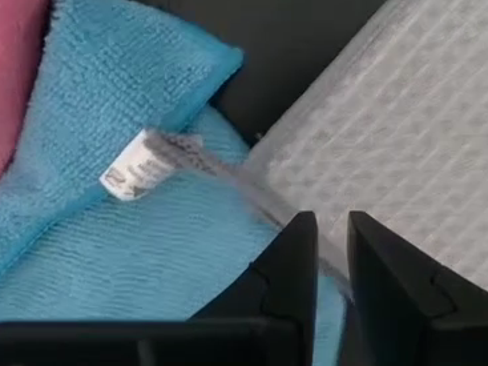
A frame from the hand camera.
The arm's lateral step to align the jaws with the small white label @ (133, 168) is 5.4 centimetres to the left.
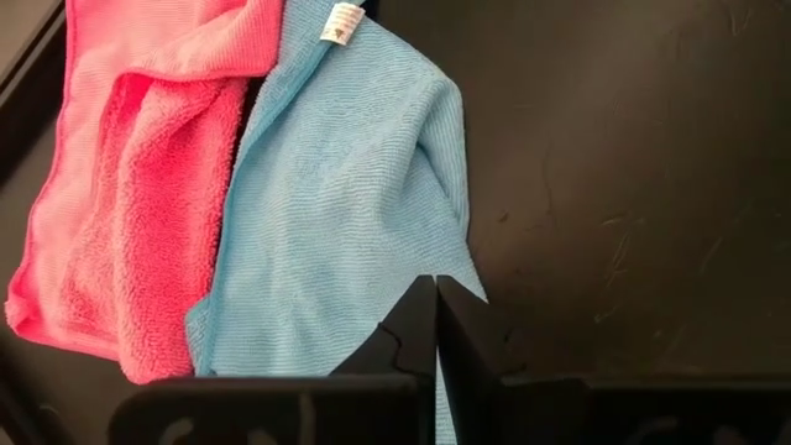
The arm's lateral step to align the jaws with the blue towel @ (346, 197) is 3.4 centimetres to the left.
